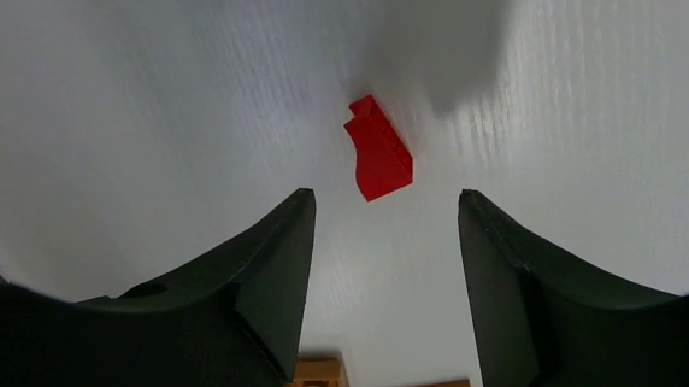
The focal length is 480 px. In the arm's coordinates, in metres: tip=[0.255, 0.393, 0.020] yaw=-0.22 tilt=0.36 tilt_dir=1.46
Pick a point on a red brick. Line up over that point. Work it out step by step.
Red brick: pixel (382, 150)
Going straight down, the gripper lands at: (388, 161)
Gap right in the image ~ -0.002 m
Gap up in the image ~ 0.004 m
Image right, in the arm's axes = (cos(yaw), sin(yaw)) = (cos(-0.22), sin(-0.22)) = (0.976, -0.218)
Image up, in the arm's axes = (-sin(yaw), cos(yaw)) = (0.218, 0.976)
Move = gap right * image right + gap up * image up = -0.002 * (0.976, -0.218) + 0.004 * (0.218, 0.976) = (-0.001, 0.004) m
Target = tip + move = (0.255, 0.393) + (-0.001, 0.004) = (0.254, 0.397) m
Length of the move = sqrt((-0.001)**2 + 0.004**2) = 0.004 m
Lined up to begin with (within 0.02 m)? 0.004 < 0.02, so yes
